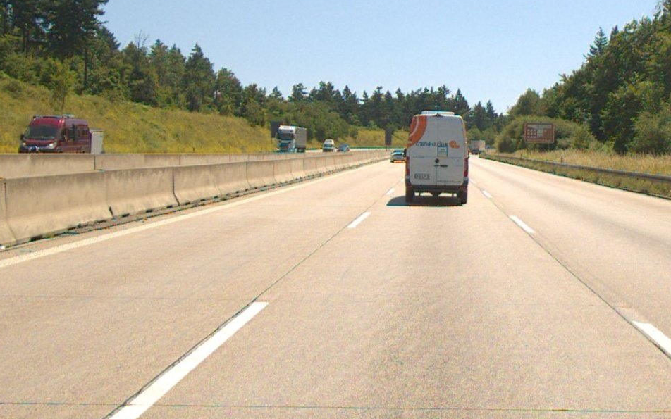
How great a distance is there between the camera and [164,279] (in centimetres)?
1380

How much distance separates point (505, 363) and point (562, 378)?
65 centimetres

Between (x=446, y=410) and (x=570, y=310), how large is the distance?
4.74 m

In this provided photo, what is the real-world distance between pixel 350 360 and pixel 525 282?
18.7ft

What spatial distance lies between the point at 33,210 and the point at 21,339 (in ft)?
34.8

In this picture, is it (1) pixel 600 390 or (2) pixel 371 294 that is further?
(2) pixel 371 294

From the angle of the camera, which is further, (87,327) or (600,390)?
(87,327)

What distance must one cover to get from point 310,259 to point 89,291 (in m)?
4.64

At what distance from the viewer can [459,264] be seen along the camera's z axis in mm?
16090

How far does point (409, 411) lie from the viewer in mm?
6858

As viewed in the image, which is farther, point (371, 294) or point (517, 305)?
point (371, 294)

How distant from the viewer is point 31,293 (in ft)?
40.7

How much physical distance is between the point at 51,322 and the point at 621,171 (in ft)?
163

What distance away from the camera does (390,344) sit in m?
9.27

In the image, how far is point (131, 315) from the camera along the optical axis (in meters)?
10.9

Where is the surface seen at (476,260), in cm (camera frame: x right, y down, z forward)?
(208, 72, 1677)

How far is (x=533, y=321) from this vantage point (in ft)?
34.7

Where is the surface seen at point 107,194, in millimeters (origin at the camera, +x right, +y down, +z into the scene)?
(-4756, -307, 24546)

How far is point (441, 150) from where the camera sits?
33.1m

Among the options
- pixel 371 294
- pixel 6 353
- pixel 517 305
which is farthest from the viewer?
pixel 371 294

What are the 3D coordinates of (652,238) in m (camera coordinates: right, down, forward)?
(6.13, 0.55, 21.61)

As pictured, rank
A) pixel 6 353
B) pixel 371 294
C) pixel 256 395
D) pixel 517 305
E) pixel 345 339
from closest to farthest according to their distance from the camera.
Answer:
pixel 256 395, pixel 6 353, pixel 345 339, pixel 517 305, pixel 371 294

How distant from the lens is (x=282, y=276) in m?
14.4
